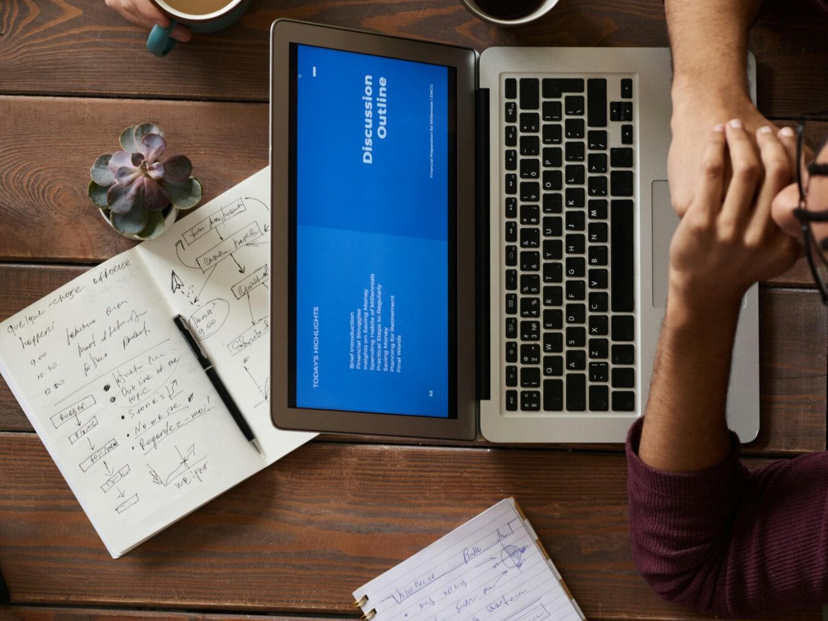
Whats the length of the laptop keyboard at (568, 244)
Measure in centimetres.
27.5 centimetres.
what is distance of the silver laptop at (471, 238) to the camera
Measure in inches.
46.2 inches.
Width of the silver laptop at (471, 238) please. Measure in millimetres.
357 millimetres.
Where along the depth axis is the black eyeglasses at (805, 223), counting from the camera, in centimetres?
101.3 centimetres.
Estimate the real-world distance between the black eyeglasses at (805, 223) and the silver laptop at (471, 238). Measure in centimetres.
27.3 centimetres.
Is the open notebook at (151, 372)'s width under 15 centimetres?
No.
